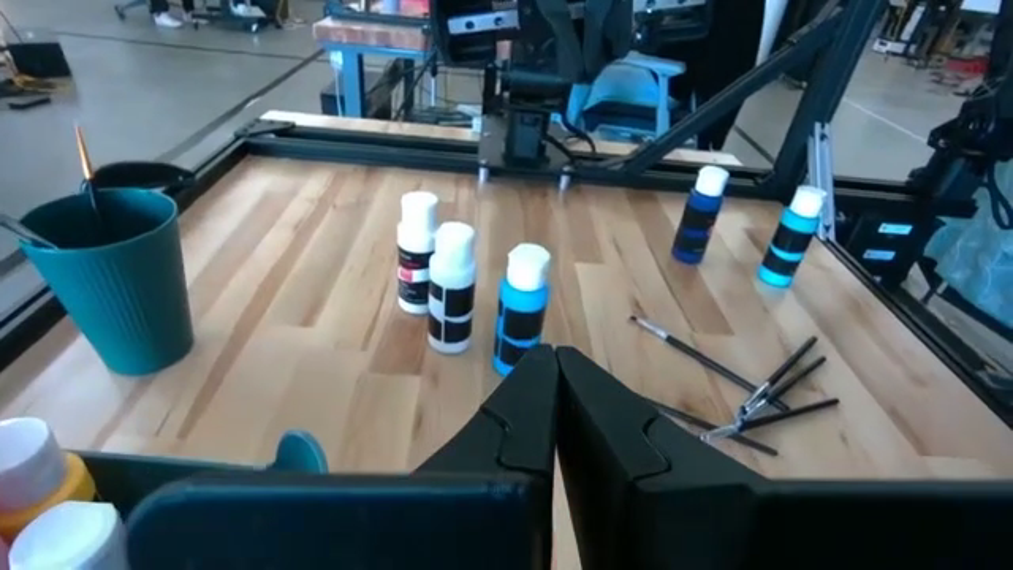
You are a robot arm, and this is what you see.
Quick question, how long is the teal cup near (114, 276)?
About 10.5 cm
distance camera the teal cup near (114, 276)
About 29.4 cm
